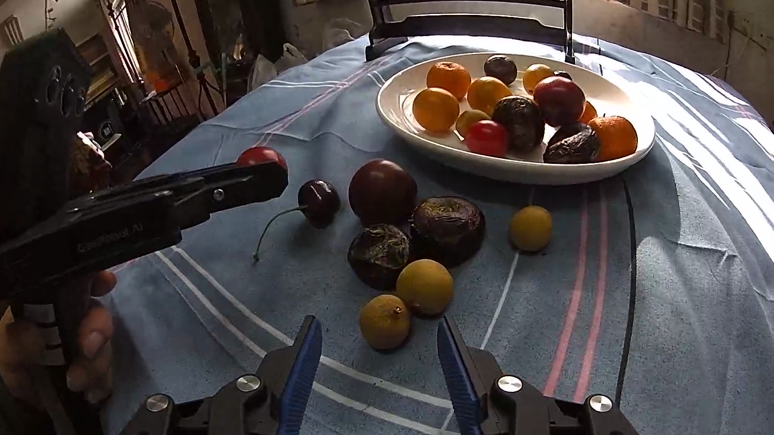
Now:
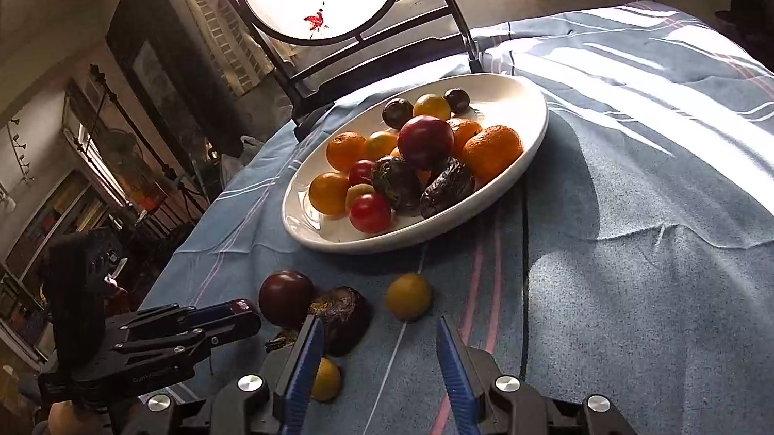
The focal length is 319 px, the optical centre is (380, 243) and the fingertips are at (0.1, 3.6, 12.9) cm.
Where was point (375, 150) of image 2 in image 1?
[486, 91]
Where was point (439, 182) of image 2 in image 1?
[579, 138]
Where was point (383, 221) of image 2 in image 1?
[502, 152]
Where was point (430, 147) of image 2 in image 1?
[564, 106]
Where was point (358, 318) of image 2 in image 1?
[479, 232]
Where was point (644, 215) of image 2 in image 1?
[715, 239]
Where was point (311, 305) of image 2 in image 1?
[422, 204]
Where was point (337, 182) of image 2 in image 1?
[450, 102]
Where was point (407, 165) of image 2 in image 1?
[539, 112]
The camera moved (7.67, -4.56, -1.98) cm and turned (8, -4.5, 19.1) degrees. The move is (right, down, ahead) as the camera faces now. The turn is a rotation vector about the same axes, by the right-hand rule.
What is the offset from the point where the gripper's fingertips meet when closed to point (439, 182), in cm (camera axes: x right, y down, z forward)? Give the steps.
In image 1: (579, 138)
Lens distortion: too large to triangulate
Depth ≈ 18.2 cm
Right of the camera ≈ 3.5 cm
Down from the camera ≈ -3.6 cm
Offset = (right, down, depth) - fingertips = (3.5, -3.6, 18.2) - (0.1, 3.6, 12.9) = (3.4, -7.2, 5.3) cm
Is that point where the fingertips would close? no
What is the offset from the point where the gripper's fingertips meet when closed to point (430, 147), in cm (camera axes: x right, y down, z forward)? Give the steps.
In image 1: (564, 106)
Lens distortion: too large to triangulate
Depth ≈ 20.3 cm
Right of the camera ≈ 3.3 cm
Down from the camera ≈ -6.4 cm
Offset = (right, down, depth) - fingertips = (3.3, -6.4, 20.3) - (0.1, 3.6, 12.9) = (3.2, -10.0, 7.4) cm
Is that point where the fingertips would close? no
